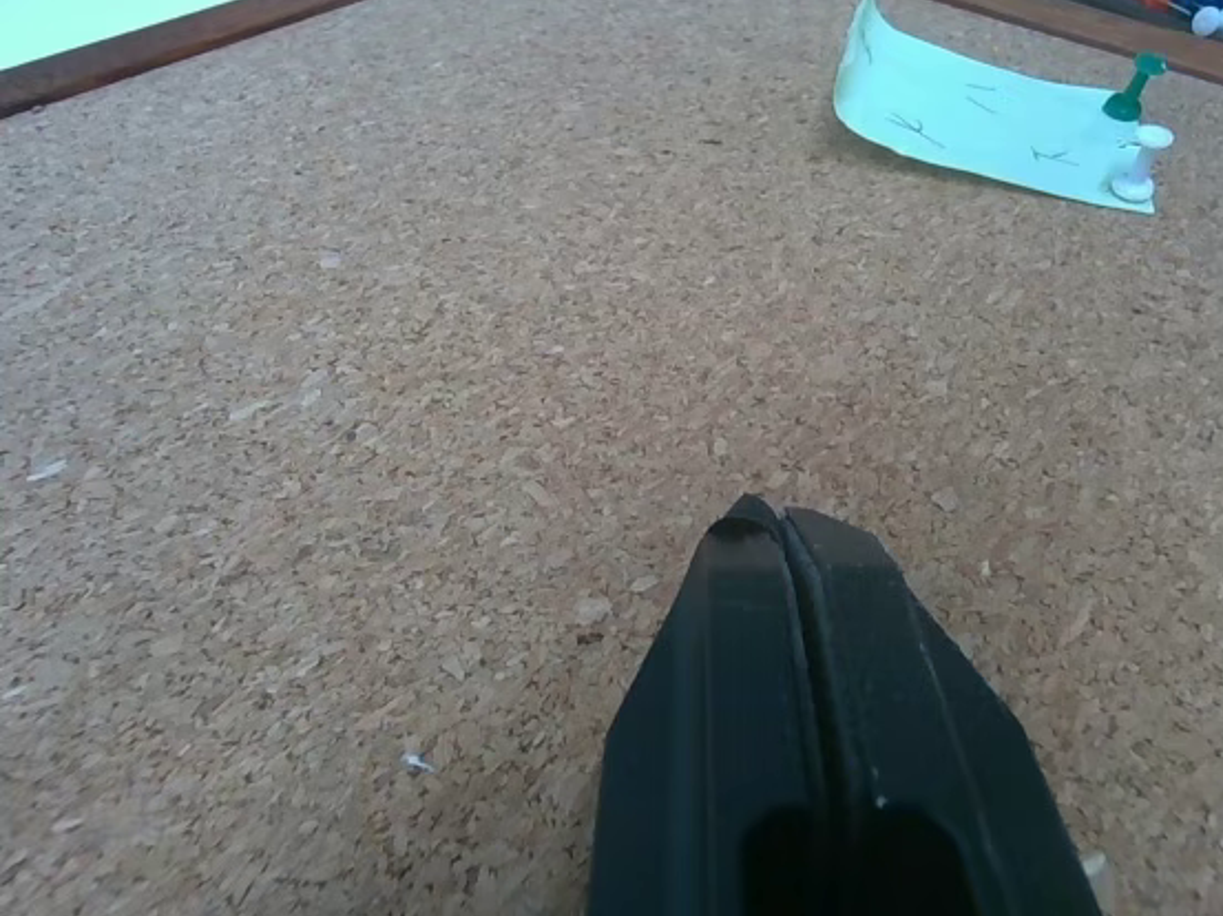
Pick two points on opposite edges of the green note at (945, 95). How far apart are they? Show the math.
Real size ≈ 6.4 cm
Edges: (845, 49), (1112, 173)
Size in the image = √((1112 - 845)² + (173 - 49)²) = 294 px
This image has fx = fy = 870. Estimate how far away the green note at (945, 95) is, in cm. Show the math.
Depth = focal length · real size / size in the image = 870 · 6.4 / 294 = 18.9 cm
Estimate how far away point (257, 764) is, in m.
0.090
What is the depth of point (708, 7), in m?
0.226
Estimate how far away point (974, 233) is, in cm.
15.8
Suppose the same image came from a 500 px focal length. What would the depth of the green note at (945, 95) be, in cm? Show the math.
Depth = focal length · real size / size in the image = 500 · 6.4 / 294 = 10.9 cm
